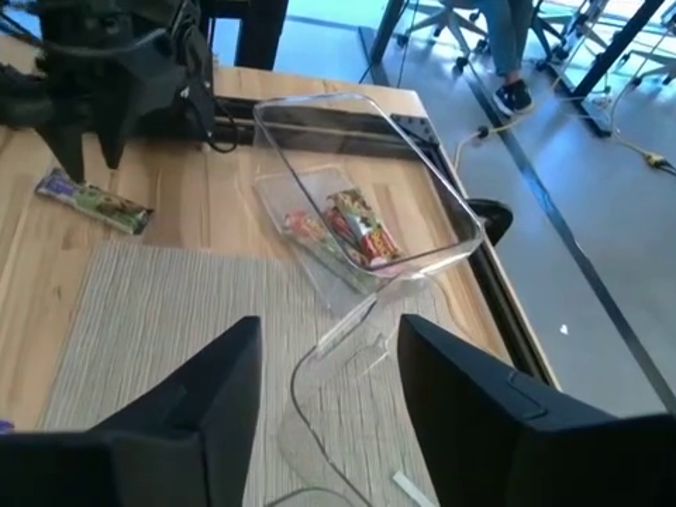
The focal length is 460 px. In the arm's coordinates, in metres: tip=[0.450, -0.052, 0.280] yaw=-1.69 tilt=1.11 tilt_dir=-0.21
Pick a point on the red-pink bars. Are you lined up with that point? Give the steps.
Red-pink bars: pixel (352, 228)
Where the gripper would land, going straight down: below the image
Gap right in the image ≈ 0.106 m
Gap up in the image ≈ 0.295 m
Image right, in the arm's axes = (cos(yaw), sin(yaw)) = (cos(-1.69), sin(-1.69)) = (-0.119, -0.993)
Image up, in the arm's axes = (-sin(yaw), cos(yaw)) = (0.993, -0.119)
Move = gap right × image right + gap up × image up = 0.106 × (-0.119, -0.993) + 0.295 × (0.993, -0.119) = (0.280, -0.140) m
New position = tip + move = (0.450, -0.052) + (0.280, -0.140) = (0.730, -0.192) m
Distance to move = √(0.280² + (-0.140)²) = 0.313 m
Lined up (within 0.02 m)? 0.313 ≥ 0.02, so no
